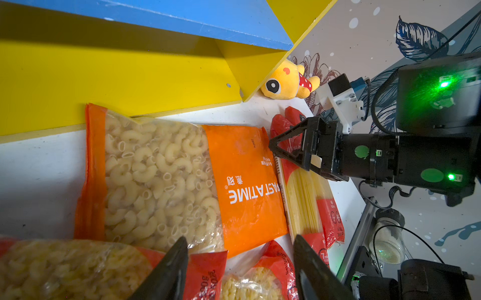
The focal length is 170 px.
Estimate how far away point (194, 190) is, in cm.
19.4
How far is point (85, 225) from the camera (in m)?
0.143
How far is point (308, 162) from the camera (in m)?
0.219
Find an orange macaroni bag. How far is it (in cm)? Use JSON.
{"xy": [162, 167], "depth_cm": 18.4}
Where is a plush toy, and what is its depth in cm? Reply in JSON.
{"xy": [286, 85], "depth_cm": 37.7}
